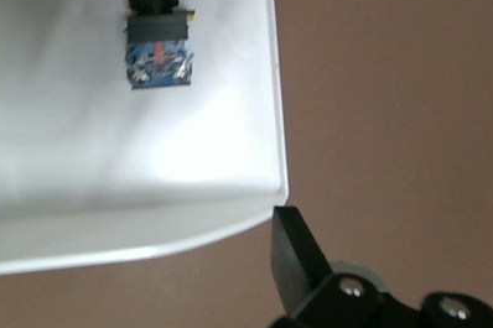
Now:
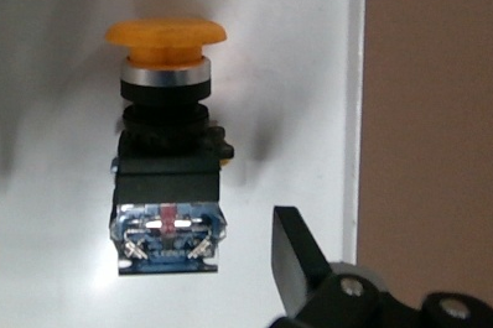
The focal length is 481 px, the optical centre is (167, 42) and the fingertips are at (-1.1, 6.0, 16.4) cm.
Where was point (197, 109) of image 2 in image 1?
out of view
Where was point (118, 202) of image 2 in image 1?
[129, 43]
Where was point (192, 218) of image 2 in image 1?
[173, 51]
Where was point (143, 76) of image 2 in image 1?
out of view
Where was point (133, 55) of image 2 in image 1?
out of view
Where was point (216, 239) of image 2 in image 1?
[188, 64]
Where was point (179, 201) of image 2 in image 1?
[165, 40]
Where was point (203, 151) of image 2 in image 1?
[177, 11]
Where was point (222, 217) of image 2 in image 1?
[190, 50]
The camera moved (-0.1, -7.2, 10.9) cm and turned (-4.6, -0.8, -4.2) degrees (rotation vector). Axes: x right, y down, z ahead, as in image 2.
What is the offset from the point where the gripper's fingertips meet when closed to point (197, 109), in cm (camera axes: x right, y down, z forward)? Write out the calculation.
In image 1: out of view, so can't triangulate
Depth by eye ~ 15.7 cm
Right of the camera = (x - centre x) * depth / focal length = (197 - 167) * 15.7 / 481 = 1.0 cm
Down from the camera = (y - centre y) * depth / focal length = (109 - 42) * 15.7 / 481 = 2.2 cm
From the fingertips = (right, down, depth) - fingertips = (1.0, 2.2, 15.7) - (-1.1, 6.0, 16.4) = (2.1, -3.8, -0.7) cm
Between the fingers? no
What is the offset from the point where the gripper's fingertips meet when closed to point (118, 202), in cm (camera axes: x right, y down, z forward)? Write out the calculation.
In image 1: (129, 43)
Lens distortion: small
Corrected for the turn = (129, 43) rotated by (4.6, 0.8, 4.2) degrees = (137, 2)
Parallax in y = 2 - 202 = -200 px
Pixels from centre = 2 - 42 = -40 px
Depth = (focal length * move down - pixels from centre * move ahead) / parallax = (481 * (-7.2) - (-40) * 10.9) / (-200) = (-3463.2 - (-436)) / (-200) = -3027.2 / (-200) = 15.1 cm
Right of the camera = (x - centre x) * depth / focal length = (118 - 167) * 15.1 / 481 = -1.5 cm
Down from the camera = (y - centre y) * depth / focal length = (202 - 42) * 15.1 / 481 = 5.0 cm
From the fingertips = (right, down, depth) - fingertips = (-1.5, 5.0, 15.1) - (-1.1, 6.0, 16.4) = (-0.4, -1.0, -1.3) cm
Between the fingers? maybe
